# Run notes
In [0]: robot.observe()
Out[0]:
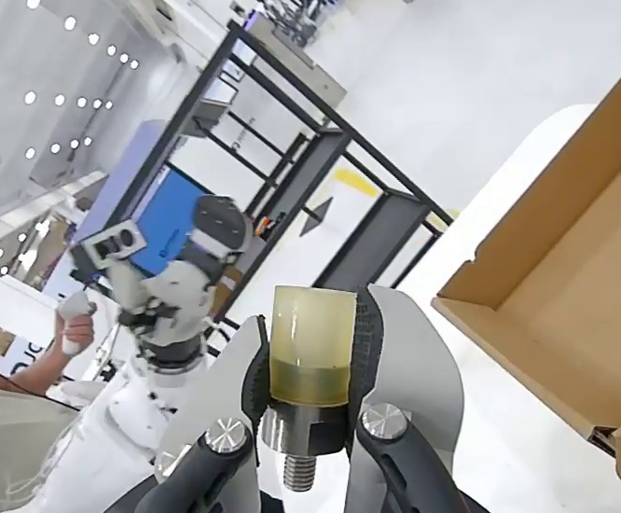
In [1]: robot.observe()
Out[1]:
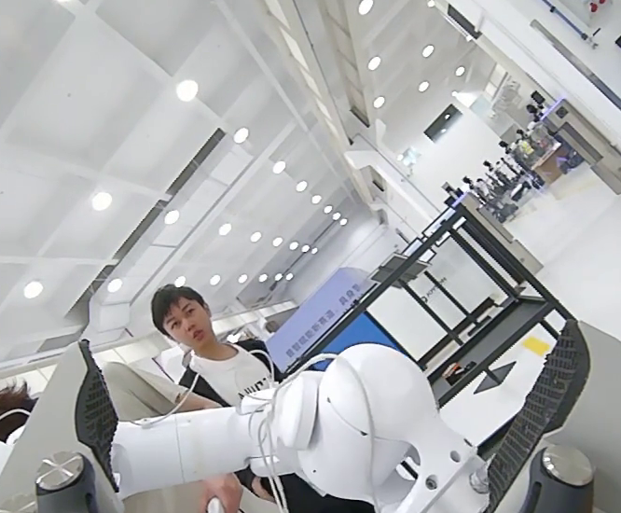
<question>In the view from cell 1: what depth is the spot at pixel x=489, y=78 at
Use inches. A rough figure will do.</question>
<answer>221 inches</answer>
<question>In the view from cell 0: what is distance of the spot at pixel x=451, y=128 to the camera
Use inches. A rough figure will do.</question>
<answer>94 inches</answer>
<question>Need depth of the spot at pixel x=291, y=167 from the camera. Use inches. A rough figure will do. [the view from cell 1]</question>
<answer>240 inches</answer>
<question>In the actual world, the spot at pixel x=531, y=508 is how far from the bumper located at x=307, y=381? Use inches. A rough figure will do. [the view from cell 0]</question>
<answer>12 inches</answer>
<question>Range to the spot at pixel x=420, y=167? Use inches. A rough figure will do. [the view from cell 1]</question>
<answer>224 inches</answer>
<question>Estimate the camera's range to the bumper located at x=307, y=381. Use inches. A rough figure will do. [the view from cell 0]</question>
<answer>4 inches</answer>
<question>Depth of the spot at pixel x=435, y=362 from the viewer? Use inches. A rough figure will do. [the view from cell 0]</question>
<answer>4 inches</answer>
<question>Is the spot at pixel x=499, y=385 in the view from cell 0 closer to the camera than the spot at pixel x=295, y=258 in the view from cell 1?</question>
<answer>Yes</answer>
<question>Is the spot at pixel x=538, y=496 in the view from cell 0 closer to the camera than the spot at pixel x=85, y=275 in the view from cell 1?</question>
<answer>Yes</answer>
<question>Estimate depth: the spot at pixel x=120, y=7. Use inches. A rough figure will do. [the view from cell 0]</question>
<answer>208 inches</answer>
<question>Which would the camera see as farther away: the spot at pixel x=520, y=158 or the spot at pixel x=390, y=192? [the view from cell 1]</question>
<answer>The spot at pixel x=390, y=192</answer>
